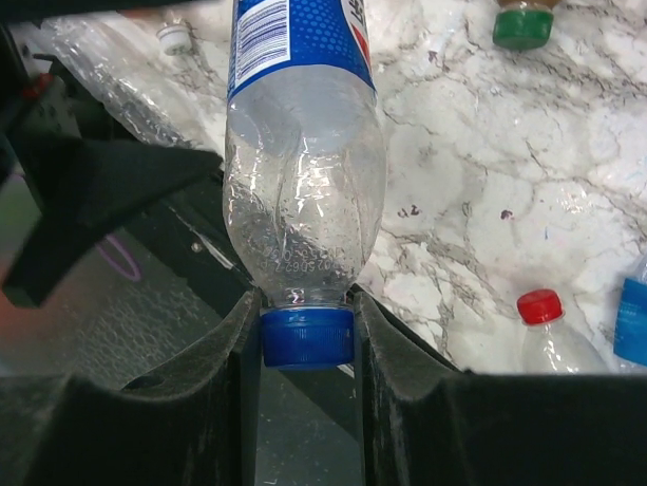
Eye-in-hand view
(1) Check the photo: how much farther is pixel (392, 319) than pixel (331, 195) (centimetres)? Round it.
Solution: 28 cm
(2) Estimate the distance between the camera and pixel (17, 351). [centimetres] Round it.
Solution: 63 cm
(3) I want to know how far pixel (278, 116) is from the camera. [centimetres] Round it.
Solution: 14 cm
